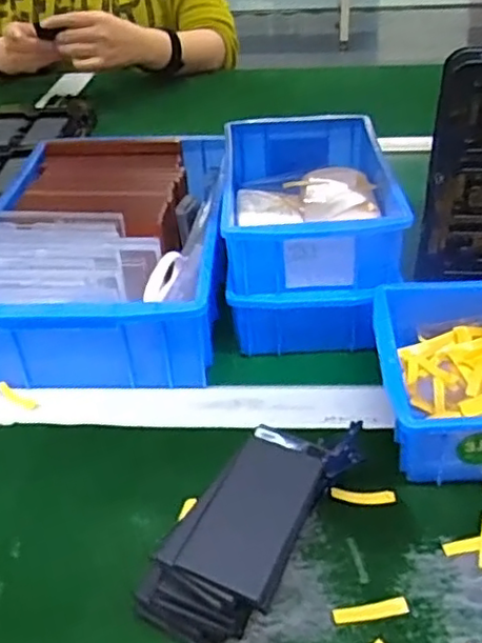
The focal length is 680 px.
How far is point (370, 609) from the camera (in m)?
0.348
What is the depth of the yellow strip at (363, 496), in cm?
41.2
